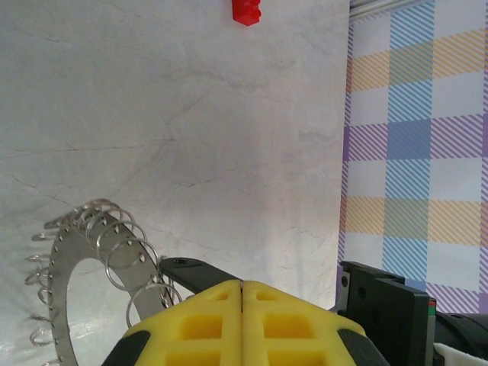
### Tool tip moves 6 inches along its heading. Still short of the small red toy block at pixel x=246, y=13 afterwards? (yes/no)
yes

